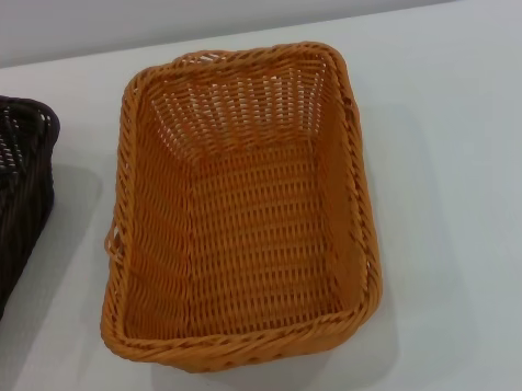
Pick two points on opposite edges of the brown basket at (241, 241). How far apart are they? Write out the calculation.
True size ≈ 19.3 cm
Edge pixels: (114, 219), (368, 197)
Size in pixels = √((368 - 114)² + (219 - 197)²) = 255 px
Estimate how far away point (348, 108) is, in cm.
54.6
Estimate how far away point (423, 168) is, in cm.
58.7
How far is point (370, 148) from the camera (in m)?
0.606
